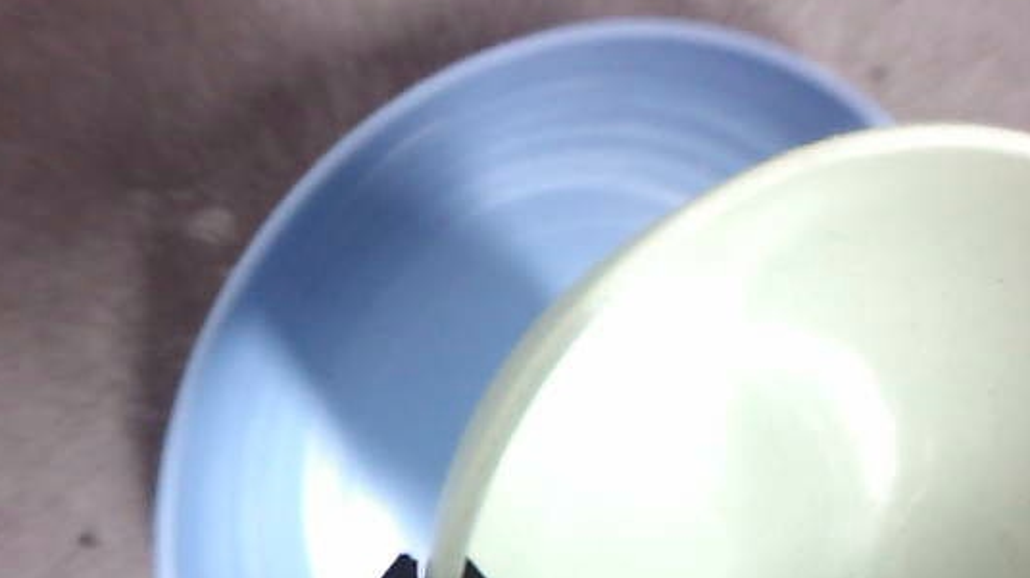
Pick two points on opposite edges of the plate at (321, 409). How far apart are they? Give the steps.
Actual size ≈ 15.1 cm
Edges: (154, 563), (717, 33)
Size in the image = sqrt((717 - 154)^2 + (563 - 33)^2) = 773 px
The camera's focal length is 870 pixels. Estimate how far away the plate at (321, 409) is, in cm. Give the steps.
Depth = focal length * actual size / size in the image = 870 * 15.1 / 773 = 17.0 cm
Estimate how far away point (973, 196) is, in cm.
12.8
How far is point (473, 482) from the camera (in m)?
0.098
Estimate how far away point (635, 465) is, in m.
0.164
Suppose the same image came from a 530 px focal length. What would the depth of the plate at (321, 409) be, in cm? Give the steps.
Depth = focal length * actual size / size in the image = 530 * 15.1 / 773 = 10.4 cm
